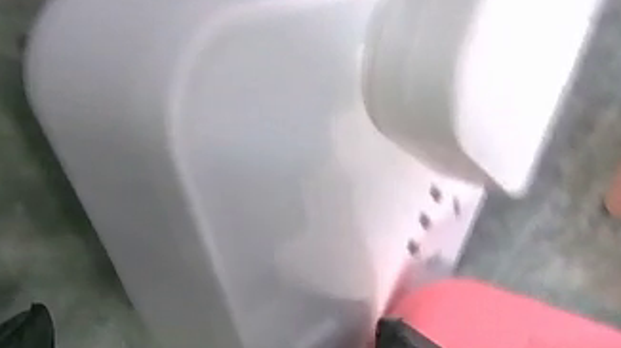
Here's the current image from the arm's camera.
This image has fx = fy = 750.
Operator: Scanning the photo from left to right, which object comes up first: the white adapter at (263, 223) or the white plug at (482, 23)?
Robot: the white adapter
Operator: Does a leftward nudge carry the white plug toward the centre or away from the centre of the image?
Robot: toward the centre
